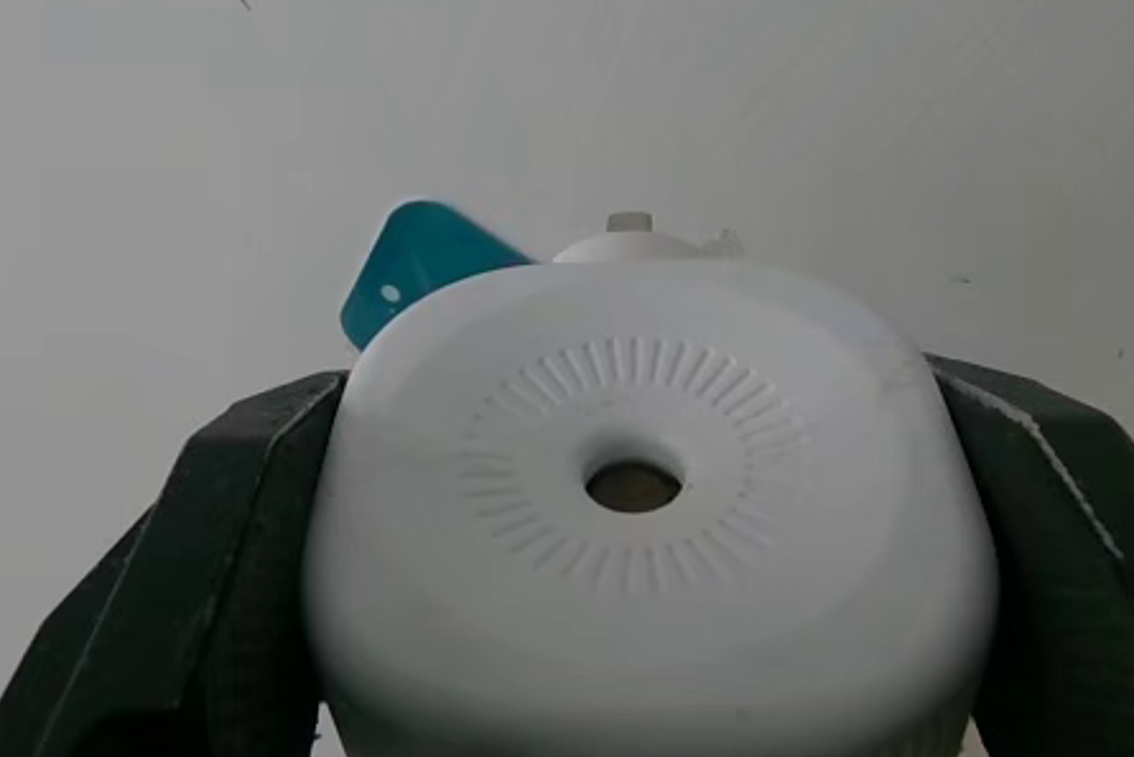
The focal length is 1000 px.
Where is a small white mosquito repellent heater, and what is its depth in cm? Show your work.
Pixel: (653, 574)
Edges: (307, 568), (992, 568)
Span in pixels = 992 − 307 = 685 px
Real span ≈ 5.2 cm
Distance from the camera = focal length × real span / span in pixels = 1000 × 5.2 / 685 = 7.6 cm
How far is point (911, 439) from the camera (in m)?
0.080
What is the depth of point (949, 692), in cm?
7.1
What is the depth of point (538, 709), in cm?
6.7
